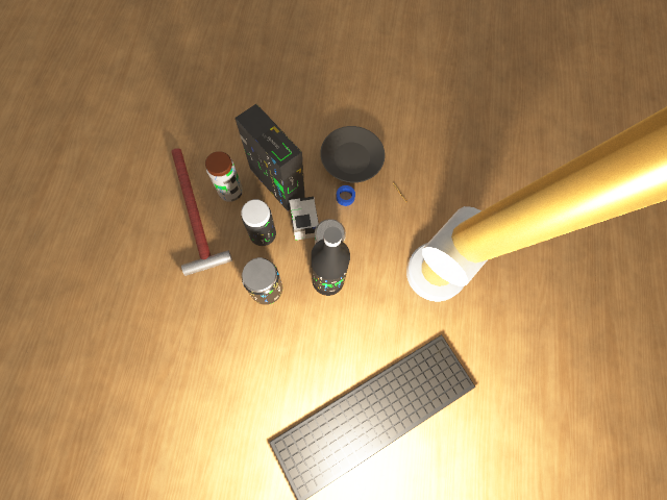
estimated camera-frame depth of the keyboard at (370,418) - 0.875 meters
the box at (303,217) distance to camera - 0.956 meters
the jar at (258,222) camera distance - 0.876 meters
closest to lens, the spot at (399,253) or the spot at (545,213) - the spot at (545,213)
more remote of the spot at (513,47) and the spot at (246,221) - the spot at (513,47)
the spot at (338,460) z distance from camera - 0.850 meters
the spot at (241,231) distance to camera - 1.011 meters
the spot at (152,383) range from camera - 0.896 meters
